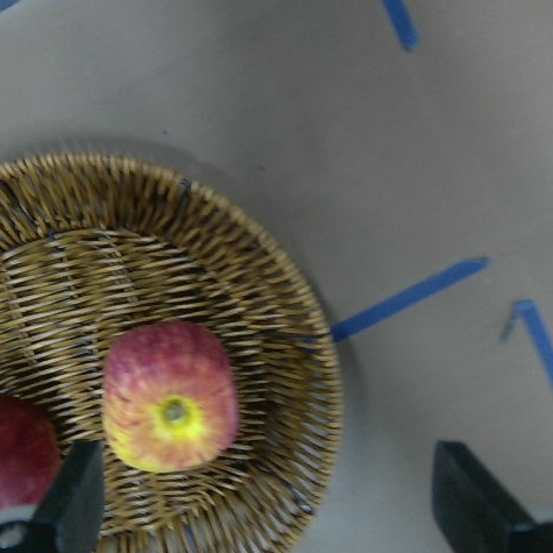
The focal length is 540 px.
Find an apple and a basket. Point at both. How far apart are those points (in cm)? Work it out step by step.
Apple: pixel (170, 410), depth: about 26.5 cm
Basket: pixel (5, 288), depth: about 30.1 cm
Gap in the image plane: about 11.2 cm
Depth gap = 30.1 - 26.5 = 3.6 cm
Distance = sqrt(gap in the image plane^2 + depth gap^2) = sqrt(11.2^2 + 3.6^2) = 11.8 cm
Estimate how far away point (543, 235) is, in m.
0.308
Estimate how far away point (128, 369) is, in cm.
26.6
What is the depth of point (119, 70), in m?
0.289
